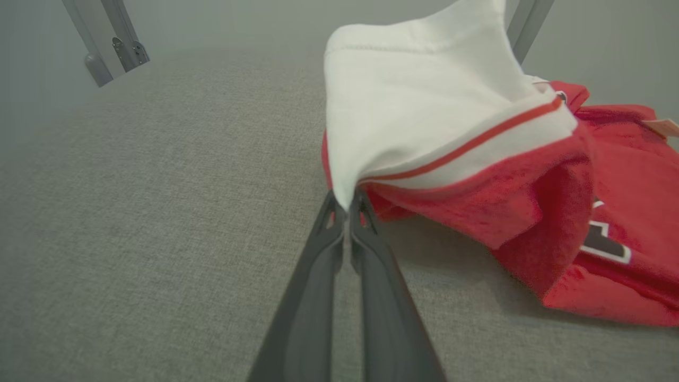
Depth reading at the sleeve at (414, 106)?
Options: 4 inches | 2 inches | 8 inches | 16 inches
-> 4 inches
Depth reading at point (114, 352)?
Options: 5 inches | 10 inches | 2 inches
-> 5 inches
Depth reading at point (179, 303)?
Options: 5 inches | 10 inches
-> 5 inches
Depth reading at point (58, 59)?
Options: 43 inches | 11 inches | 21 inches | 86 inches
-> 21 inches
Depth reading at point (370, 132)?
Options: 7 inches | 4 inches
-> 4 inches
